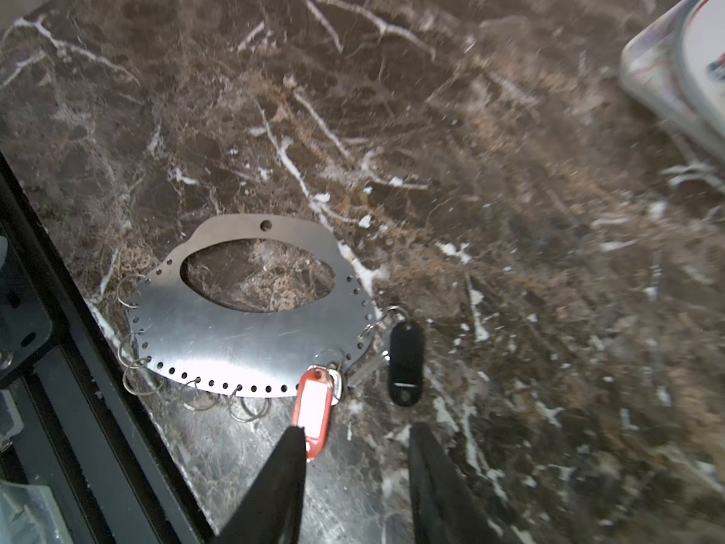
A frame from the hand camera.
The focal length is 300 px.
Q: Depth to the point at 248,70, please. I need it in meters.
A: 0.280
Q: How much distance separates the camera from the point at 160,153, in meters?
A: 0.258
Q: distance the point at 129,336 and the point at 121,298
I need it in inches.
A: 1.1
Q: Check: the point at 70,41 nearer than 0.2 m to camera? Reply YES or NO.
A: NO
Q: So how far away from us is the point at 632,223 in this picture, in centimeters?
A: 21.5
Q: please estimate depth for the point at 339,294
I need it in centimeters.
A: 21.2
